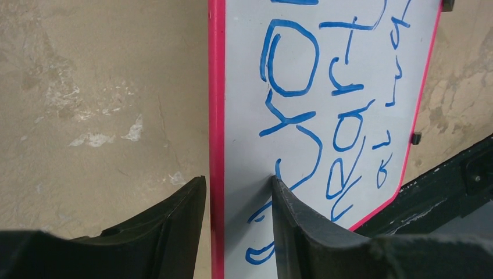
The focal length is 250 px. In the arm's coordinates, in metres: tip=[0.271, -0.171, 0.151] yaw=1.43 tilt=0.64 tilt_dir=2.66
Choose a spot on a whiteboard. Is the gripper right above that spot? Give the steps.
Whiteboard: pixel (322, 61)
Where the gripper would land: (236, 182)
Error right in the image: about 0.057 m
Error up in the image: about 0.071 m
Image right, in the arm's axes = (cos(yaw), sin(yaw)) = (cos(1.43), sin(1.43)) = (0.140, 0.990)
Image up, in the arm's axes = (-sin(yaw), cos(yaw)) = (-0.990, 0.140)
Move = error right * image right + error up * image up = 0.057 * (0.140, 0.990) + 0.071 * (-0.990, 0.140) = (-0.062, 0.066) m
Goal = tip + move = (0.271, -0.171) + (-0.062, 0.066) = (0.209, -0.105) m
Length of the move = sqrt((-0.062)^2 + 0.066^2) = 0.091 m
Lined up (within 0.02 m)? 0.091 >= 0.02, so no
